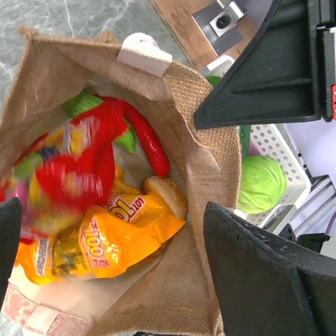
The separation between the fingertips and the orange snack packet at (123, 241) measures 17.5 cm.
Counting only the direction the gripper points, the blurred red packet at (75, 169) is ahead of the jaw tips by 12.3 cm.
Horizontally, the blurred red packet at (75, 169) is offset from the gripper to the left.
